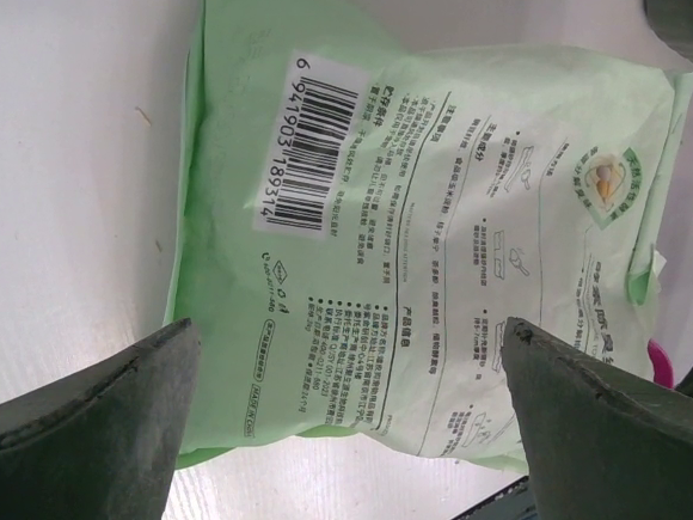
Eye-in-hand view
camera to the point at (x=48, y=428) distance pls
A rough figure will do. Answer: 8 centimeters
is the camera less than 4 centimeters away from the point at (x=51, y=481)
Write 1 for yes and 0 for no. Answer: 0
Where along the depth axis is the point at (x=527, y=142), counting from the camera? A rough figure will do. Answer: 24 centimeters
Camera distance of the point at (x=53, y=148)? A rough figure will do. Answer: 22 centimeters
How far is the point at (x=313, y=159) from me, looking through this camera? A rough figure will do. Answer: 21 centimeters
